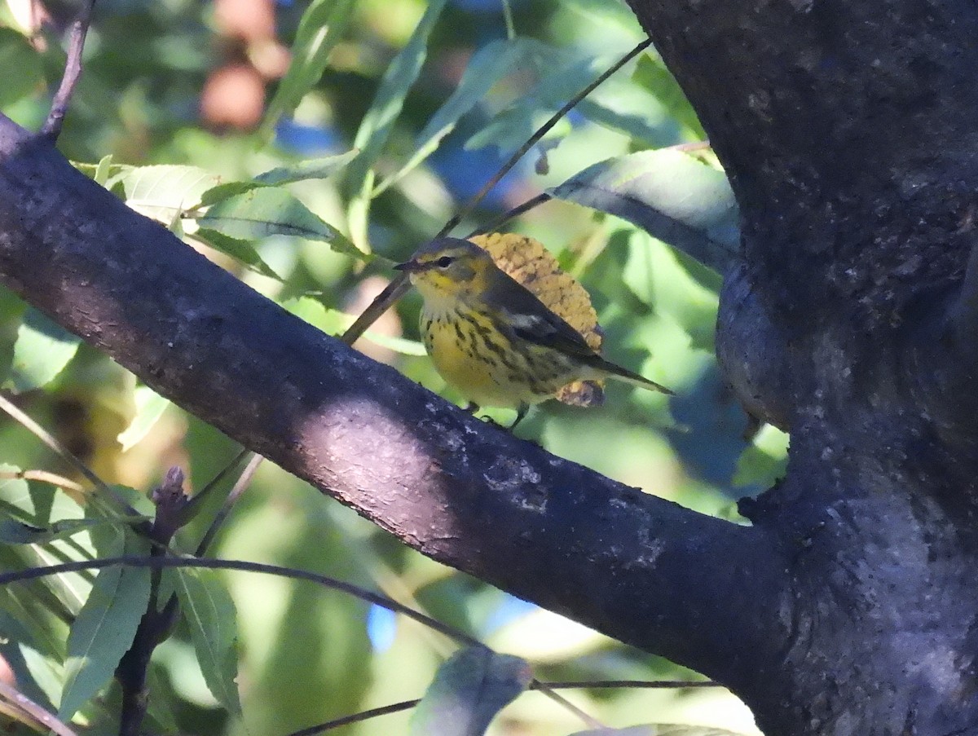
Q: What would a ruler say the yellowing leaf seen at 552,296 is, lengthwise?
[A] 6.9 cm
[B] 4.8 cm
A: A
